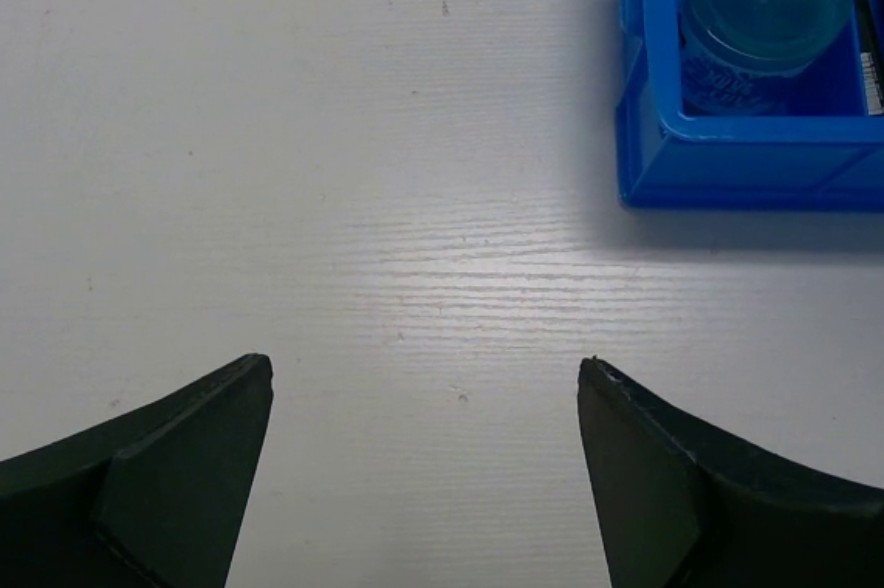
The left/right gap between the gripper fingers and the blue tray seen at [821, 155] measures 15.4 centimeters right.
